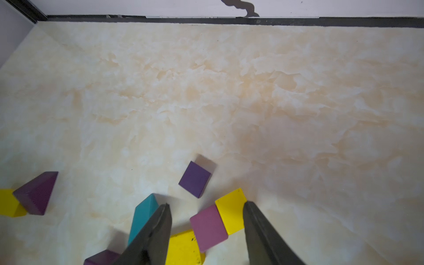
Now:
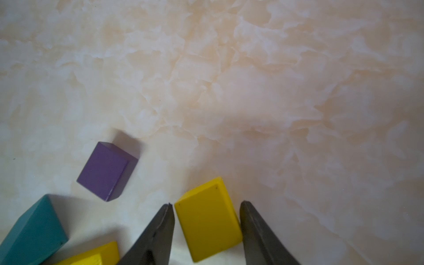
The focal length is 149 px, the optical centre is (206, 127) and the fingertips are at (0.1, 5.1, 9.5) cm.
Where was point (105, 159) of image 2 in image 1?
[196, 171]
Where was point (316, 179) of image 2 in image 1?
[336, 193]
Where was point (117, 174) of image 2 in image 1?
[204, 181]
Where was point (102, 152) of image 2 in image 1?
[193, 167]
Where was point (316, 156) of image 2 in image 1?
[335, 178]
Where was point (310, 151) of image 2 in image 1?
[331, 174]
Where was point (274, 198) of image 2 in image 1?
[307, 205]
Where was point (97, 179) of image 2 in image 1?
[191, 183]
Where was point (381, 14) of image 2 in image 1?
[375, 84]
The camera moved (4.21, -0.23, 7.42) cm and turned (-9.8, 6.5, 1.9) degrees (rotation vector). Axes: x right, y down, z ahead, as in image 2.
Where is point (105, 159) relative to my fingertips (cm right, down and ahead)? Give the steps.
In image 1: (196, 171)
Lens distortion: small
Corrected for the turn = (196, 171) rotated by (9.8, -6.5, -1.9) degrees = (180, 145)
Shift in x = 180 - 105 = 75 px
Pixels from centre = 180 - 206 = -26 px
Depth = (focal length · move right - pixels from centre · move ahead) / shift = (149 · 4.21 - (-26) · 7.42) / 75 = (627.29 - (-192.92)) / 75 = 820.21 / 75 = 10.9 cm
Right of the camera = (x - centre x) · depth / focal length = (105 - 206) · 10.9 / 149 = -7.4 cm
Down from the camera = (y - centre y) · depth / focal length = (159 - 127) · 10.9 / 149 = 2.3 cm
From the fingertips = (right, down, depth) - fingertips = (-7.4, 2.3, 10.9) - (0.1, 5.1, 9.5) = (-7.5, -2.8, 1.4) cm
Would closing now pinch that exact spot? no
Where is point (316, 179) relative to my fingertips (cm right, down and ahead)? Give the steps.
In image 1: (336, 193)
Lens distortion: small, but non-square pixels can throw off triangulation
Depth ≈ 10.8 cm
Right of the camera ≈ 8.0 cm
Down from the camera ≈ 3.5 cm
From the fingertips = (right, down, depth) - fingertips = (8.0, 3.5, 10.8) - (0.1, 5.1, 9.5) = (7.9, -1.6, 1.3) cm
Would closing now pinch that exact spot? no
